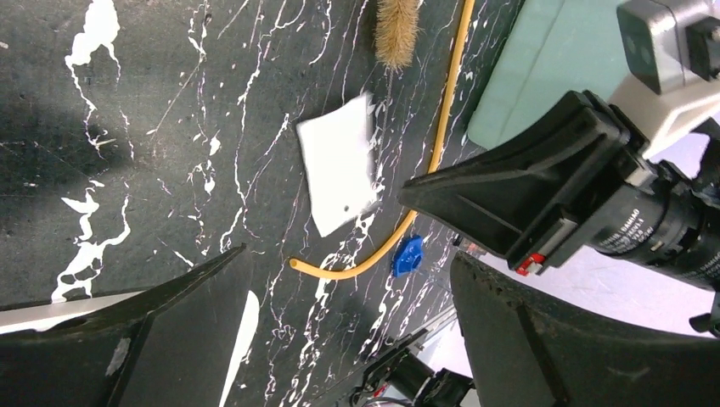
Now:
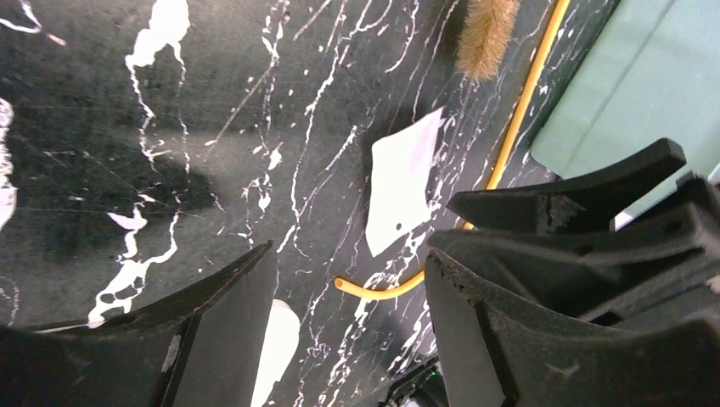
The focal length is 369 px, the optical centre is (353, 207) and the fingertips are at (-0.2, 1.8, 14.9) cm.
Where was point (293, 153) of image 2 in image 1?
[231, 140]
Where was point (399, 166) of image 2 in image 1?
[336, 149]
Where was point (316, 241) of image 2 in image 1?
[265, 222]
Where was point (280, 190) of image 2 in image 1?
[223, 174]
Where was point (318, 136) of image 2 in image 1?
[253, 124]
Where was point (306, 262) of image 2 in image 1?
[258, 243]
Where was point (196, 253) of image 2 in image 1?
[150, 235]
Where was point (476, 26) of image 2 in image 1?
[387, 20]
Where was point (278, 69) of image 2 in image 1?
[207, 65]
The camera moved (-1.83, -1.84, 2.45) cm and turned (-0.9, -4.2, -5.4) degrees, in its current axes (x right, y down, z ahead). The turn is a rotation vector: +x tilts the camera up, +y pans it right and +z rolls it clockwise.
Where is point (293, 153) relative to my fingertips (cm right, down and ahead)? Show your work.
Same point in image 1: (231, 140)
Lens distortion: small
Without the rotation = (231, 140) rotated by (0.9, 4.2, 5.4) degrees = (267, 126)
Shift in y = 126 - 153 = -27 px
Pixels from centre = 126 - 207 = -81 px
Depth = (focal length * move down - pixels from centre * move ahead) / shift = (369 * (-1.84) - (-81) * 2.45) / (-27) = (-678.96 - (-198.45)) / (-27) = -480.51 / (-27) = 17.8 cm
Right of the camera = (x - centre x) * depth / focal length = (293 - 353) * 17.8 / 369 = -2.9 cm
Down from the camera = (y - centre y) * depth / focal length = (153 - 207) * 17.8 / 369 = -2.6 cm
Offset = (right, down, depth) - fingertips = (-2.9, -2.6, 17.8) - (-0.2, 1.8, 14.9) = (-2.7, -4.4, 2.9) cm
Is that point where the fingertips would close? no
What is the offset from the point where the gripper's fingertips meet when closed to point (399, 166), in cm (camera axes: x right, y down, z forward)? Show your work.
Same point in image 1: (336, 149)
Lens distortion: small
Without the rotation = (336, 149) rotated by (0.9, 4.2, 5.4) degrees = (369, 143)
Shift in x = 369 - 399 = -30 px
Pixels from centre = 369 - 353 = 16 px
Depth = (focal length * move right - pixels from centre * move ahead) / shift = (369 * (-1.83) - 16 * 2.45) / (-30) = (-675.27 - 39.2) / (-30) = -714.47 / (-30) = 23.8 cm
Right of the camera = (x - centre x) * depth / focal length = (399 - 353) * 23.8 / 369 = 3.0 cm
Down from the camera = (y - centre y) * depth / focal length = (166 - 207) * 23.8 / 369 = -2.6 cm
Offset = (right, down, depth) - fingertips = (3.0, -2.6, 23.8) - (-0.2, 1.8, 14.9) = (3.2, -4.4, 8.9) cm
Is that point where the fingertips would close? no
